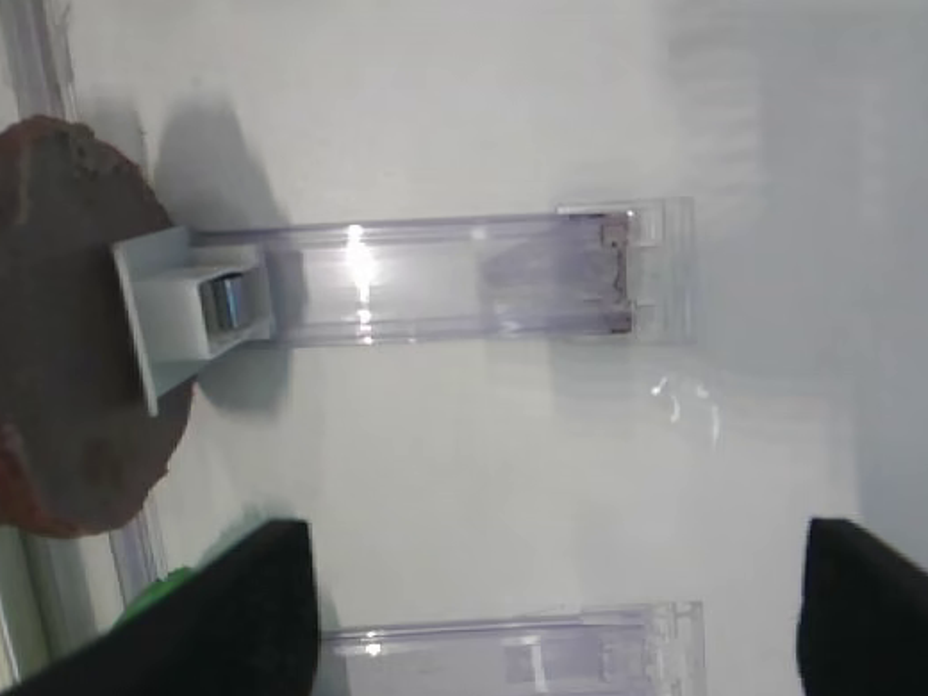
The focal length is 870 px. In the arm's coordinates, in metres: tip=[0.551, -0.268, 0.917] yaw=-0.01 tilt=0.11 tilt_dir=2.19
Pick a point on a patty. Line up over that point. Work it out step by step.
Patty: pixel (58, 336)
Going straight down, the gripper lands at: (584, 352)
Offset right in the image ≈ -0.105 m
Offset up in the image ≈ 0.019 m
Image right, in the arm's axes = (cos(yaw), sin(yaw)) = (cos(-0.01), sin(-0.01)) = (1.000, -0.010)
Image up, in the arm's axes = (-sin(yaw), cos(yaw)) = (0.010, 1.000)
Move = offset right · image right + offset up · image up = -0.105 · (1.000, -0.010) + 0.019 · (0.010, 1.000) = (-0.105, 0.020) m
Target = tip + move = (0.551, -0.268) + (-0.105, 0.020) = (0.446, -0.248) m
Distance to move = √((-0.105)² + 0.020²) = 0.107 m
Lined up already (within 0.02 m)? 0.107 ≥ 0.02, so no
